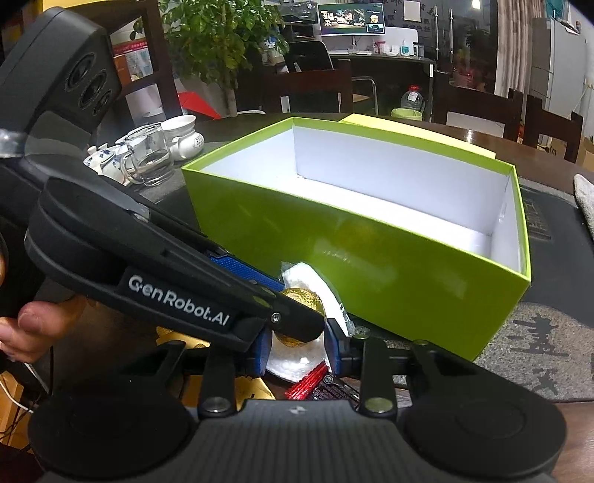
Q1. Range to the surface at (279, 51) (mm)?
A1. 1144 millimeters

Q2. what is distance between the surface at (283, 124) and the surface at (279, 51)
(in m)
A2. 1.218 meters

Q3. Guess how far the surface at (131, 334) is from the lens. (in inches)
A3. 8.5 inches

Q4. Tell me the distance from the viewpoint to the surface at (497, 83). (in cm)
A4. 222.1 centimeters

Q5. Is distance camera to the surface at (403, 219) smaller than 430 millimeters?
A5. Yep

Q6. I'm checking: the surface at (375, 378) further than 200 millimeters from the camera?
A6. Nope

